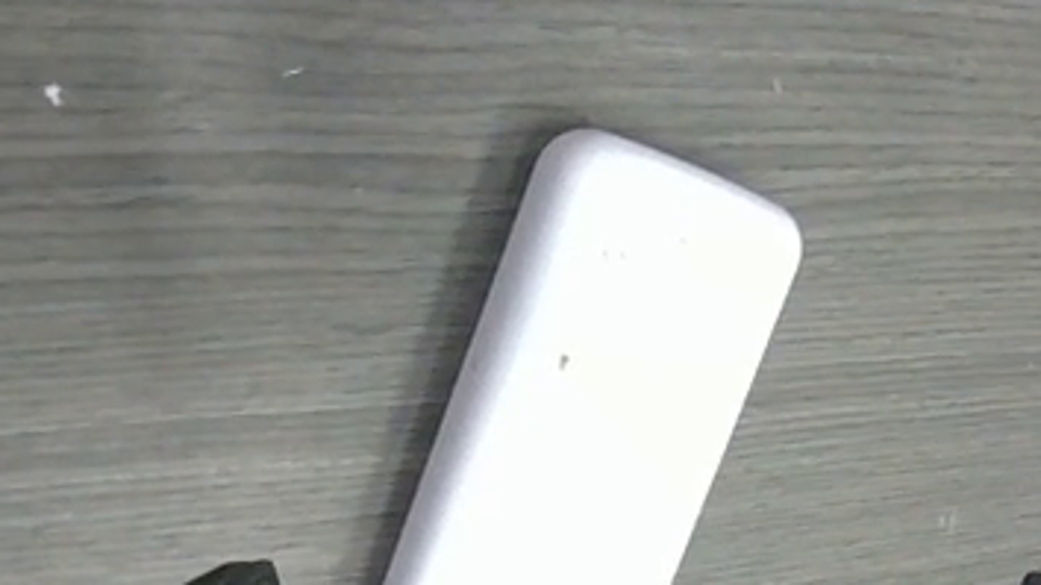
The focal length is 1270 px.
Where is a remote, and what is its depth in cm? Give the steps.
Position in the image: (645, 271)
Endpoints: (432, 446), (687, 546)
Span in pixels = √((687 - 432)² + (546 - 446)²) = 274 px
Actual span ≈ 5.4 cm
Distance = focal length · actual span / span in pixels = 1270 · 5.4 / 274 = 25.0 cm
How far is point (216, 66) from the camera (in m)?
0.20
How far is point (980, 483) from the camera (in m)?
0.30
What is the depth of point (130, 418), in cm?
21.5
